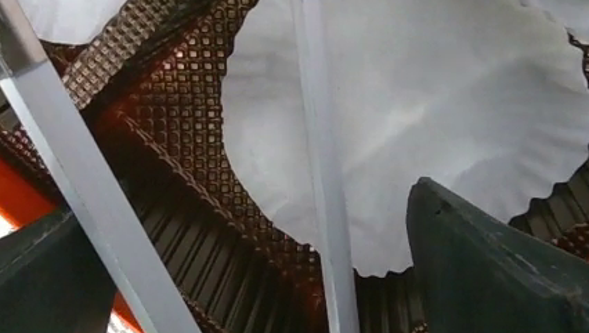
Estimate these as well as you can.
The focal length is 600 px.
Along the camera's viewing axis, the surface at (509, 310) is 8.8 cm out.
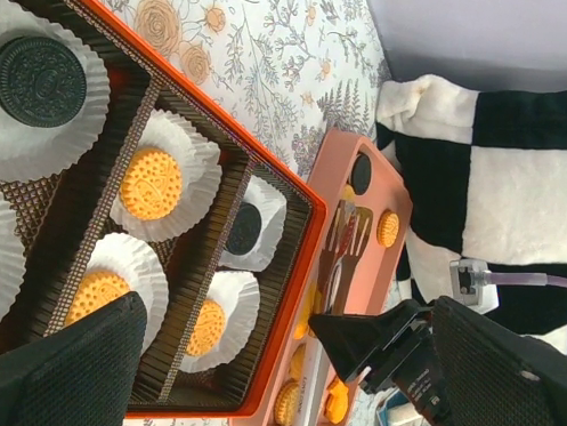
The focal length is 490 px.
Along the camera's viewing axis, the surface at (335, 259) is 51.0 cm out.
